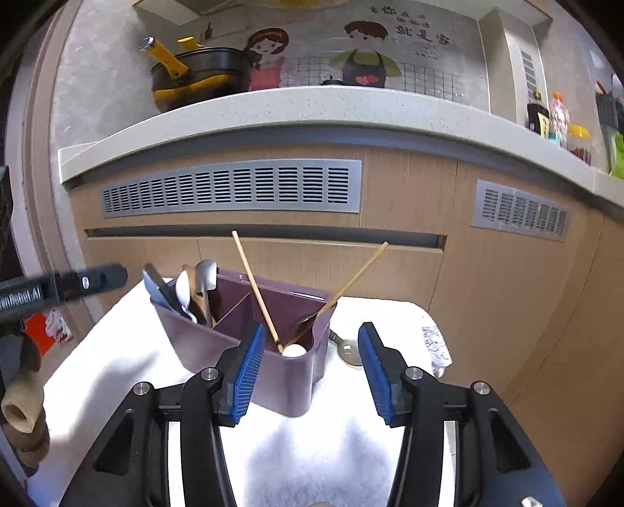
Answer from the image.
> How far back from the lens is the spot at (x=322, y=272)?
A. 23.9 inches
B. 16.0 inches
B. 16.0 inches
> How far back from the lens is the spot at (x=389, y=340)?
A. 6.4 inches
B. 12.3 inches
B. 12.3 inches
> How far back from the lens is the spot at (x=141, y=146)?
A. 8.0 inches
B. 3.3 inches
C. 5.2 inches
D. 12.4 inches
D. 12.4 inches
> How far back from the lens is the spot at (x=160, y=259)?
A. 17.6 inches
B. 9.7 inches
A. 17.6 inches
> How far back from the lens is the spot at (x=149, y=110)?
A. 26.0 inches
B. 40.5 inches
A. 26.0 inches
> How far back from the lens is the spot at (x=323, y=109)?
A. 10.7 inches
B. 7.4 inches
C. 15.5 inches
A. 10.7 inches
